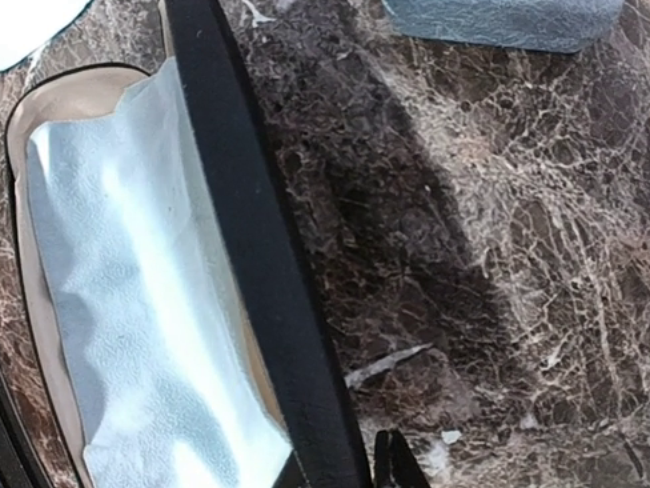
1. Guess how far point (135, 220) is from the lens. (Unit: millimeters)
134 millimeters
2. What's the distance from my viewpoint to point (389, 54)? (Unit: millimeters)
135 millimeters
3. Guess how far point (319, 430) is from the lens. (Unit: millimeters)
68 millimeters
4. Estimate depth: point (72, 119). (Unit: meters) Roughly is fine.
0.14 meters
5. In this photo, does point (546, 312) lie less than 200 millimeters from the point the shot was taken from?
yep
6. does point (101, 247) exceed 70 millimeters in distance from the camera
yep
